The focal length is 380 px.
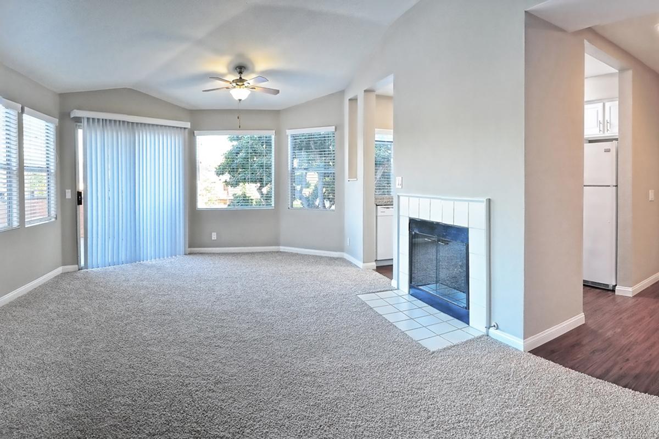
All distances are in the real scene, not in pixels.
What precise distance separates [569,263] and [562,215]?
15.7 inches

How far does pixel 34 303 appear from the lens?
377 centimetres

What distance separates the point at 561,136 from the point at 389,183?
11.4ft

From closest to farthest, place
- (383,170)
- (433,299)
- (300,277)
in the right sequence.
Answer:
(433,299)
(300,277)
(383,170)

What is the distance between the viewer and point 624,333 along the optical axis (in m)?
2.99

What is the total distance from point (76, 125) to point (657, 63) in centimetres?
706

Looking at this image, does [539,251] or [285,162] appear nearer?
[539,251]

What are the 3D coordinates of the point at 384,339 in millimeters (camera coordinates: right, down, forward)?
(416, 913, 2873)

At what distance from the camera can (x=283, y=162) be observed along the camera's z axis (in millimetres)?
6664

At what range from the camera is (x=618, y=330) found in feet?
10.1

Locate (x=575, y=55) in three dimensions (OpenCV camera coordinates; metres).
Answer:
(1.93, -1.28, 2.96)

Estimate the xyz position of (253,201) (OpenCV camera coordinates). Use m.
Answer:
(-1.35, -0.32, 6.73)

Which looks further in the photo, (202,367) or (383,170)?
(383,170)

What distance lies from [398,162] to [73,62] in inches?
144

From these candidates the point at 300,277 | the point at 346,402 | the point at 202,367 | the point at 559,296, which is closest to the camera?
the point at 346,402

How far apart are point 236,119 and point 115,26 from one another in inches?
126

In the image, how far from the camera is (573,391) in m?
2.13

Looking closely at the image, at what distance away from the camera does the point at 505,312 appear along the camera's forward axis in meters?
2.80

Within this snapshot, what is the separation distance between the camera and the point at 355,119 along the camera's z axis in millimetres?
5711

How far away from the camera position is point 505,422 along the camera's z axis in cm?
185

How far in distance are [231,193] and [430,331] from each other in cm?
462

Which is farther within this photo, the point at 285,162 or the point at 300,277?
the point at 285,162

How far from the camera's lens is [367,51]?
15.6 ft
